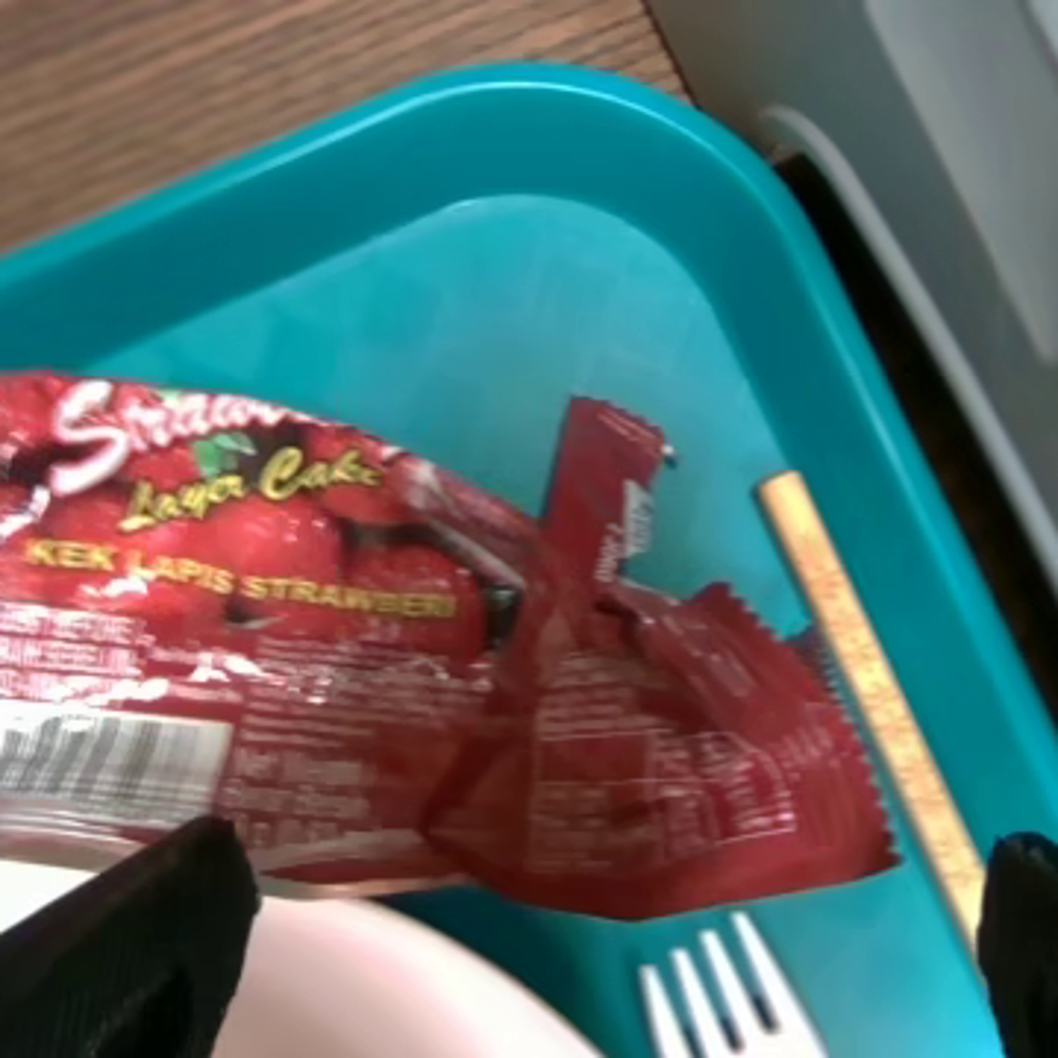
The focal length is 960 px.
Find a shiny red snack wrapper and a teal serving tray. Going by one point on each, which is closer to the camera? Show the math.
Shiny red snack wrapper: pixel (236, 621), depth ~ 13.6 cm
Teal serving tray: pixel (509, 245), depth ~ 15.6 cm
Compare the depths: 13.6 < 15.6
Closer to the camera: shiny red snack wrapper
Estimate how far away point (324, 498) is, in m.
0.134
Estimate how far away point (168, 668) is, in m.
0.133
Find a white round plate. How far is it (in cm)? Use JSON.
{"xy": [360, 985], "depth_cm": 12.5}
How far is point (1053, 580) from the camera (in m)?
0.126
